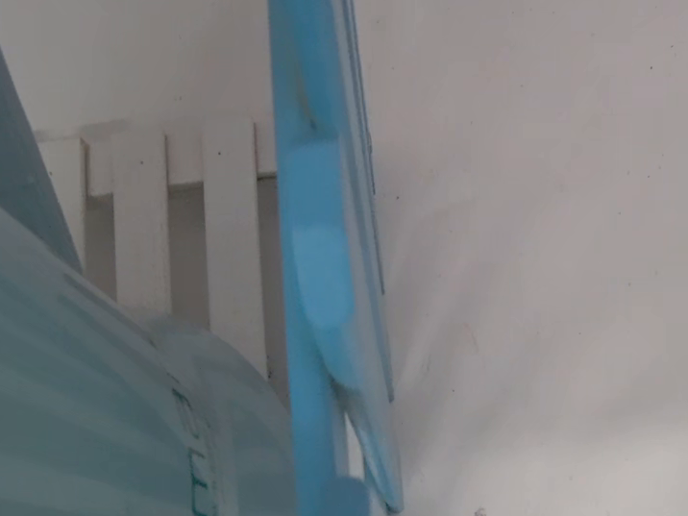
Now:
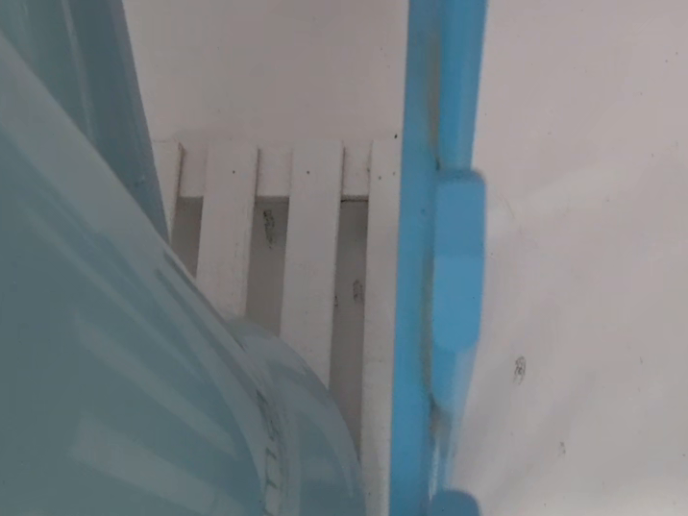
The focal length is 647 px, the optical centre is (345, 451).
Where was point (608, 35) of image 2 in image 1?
[587, 145]
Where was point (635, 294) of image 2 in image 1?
[604, 443]
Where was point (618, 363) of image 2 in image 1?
out of view
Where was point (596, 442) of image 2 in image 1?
out of view
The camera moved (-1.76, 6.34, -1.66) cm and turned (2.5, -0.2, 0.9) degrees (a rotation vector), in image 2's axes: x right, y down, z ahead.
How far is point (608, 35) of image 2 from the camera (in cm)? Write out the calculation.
Same point in image 1: (587, 145)
Lens distortion: small, but non-square pixels can throw off triangulation
Depth: about 27.8 cm
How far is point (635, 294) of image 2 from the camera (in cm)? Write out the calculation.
Same point in image 1: (604, 443)
Lens distortion: small, but non-square pixels can throw off triangulation
Depth: about 25.4 cm
